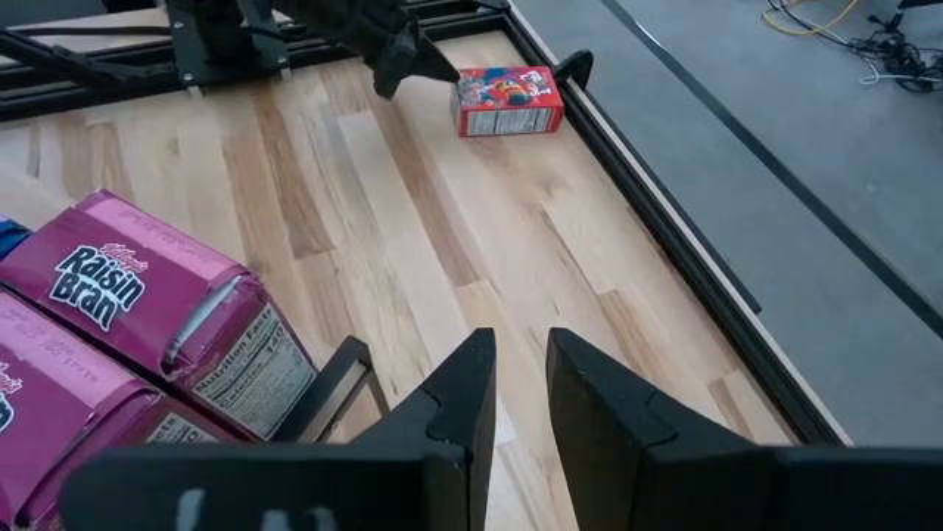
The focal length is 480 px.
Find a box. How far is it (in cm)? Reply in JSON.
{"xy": [506, 98], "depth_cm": 55.8}
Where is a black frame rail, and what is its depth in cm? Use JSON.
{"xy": [37, 93], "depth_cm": 52.8}
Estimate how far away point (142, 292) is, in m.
0.142
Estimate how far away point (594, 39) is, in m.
2.256
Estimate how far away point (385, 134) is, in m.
0.572
